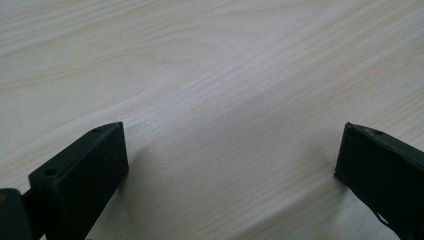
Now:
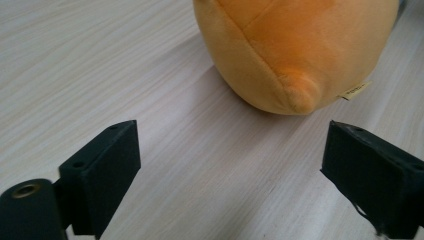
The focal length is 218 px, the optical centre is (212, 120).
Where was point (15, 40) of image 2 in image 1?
out of view
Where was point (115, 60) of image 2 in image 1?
out of view
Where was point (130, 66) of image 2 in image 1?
out of view
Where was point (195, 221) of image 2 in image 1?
out of view
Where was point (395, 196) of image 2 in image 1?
on the gripper
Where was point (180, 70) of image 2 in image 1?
out of view
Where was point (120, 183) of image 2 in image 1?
on the gripper
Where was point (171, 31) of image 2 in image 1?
out of view
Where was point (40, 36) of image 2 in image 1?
out of view
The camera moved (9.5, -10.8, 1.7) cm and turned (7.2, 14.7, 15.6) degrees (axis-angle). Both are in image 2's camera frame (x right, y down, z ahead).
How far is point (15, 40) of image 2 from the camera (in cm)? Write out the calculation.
Same point in image 1: out of view, so can't triangulate
Depth: about 20.2 cm
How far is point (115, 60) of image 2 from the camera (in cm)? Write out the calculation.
Same point in image 1: out of view, so can't triangulate
Depth: about 19.9 cm
